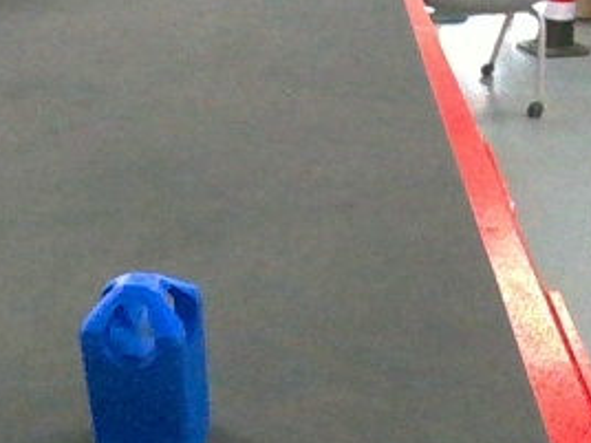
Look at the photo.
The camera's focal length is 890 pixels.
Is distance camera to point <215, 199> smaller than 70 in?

Yes.

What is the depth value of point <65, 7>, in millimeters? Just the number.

1279

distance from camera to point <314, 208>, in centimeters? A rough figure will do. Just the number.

69

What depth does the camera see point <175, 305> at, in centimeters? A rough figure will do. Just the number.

39

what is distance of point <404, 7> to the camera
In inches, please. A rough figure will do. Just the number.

50

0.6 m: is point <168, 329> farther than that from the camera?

No.

